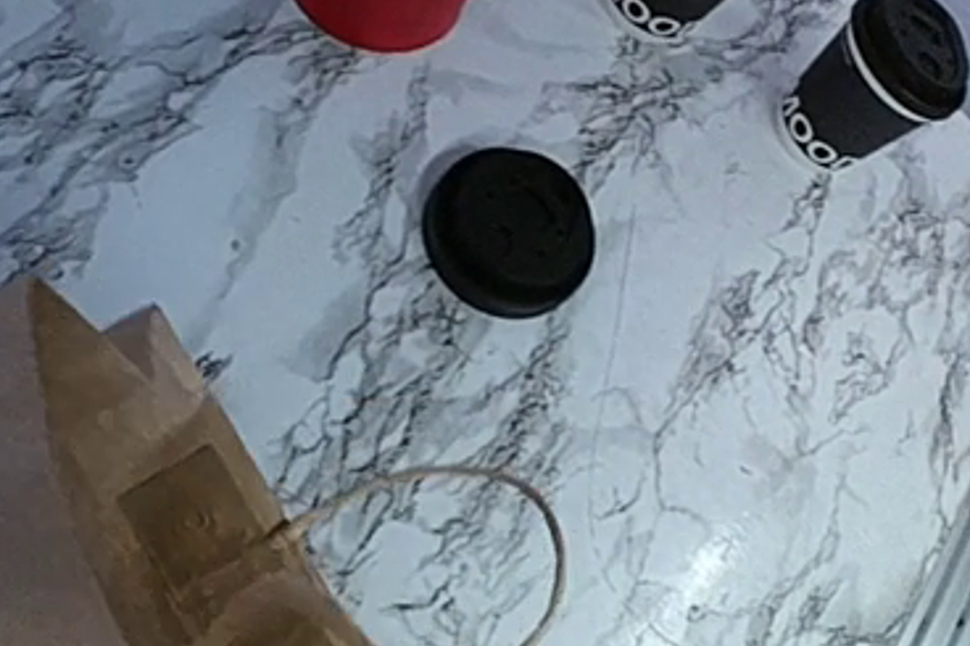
> How wide does the black lid at (x=510, y=233) measure in cm? Reply in plain English.
Something like 8.7 centimetres.
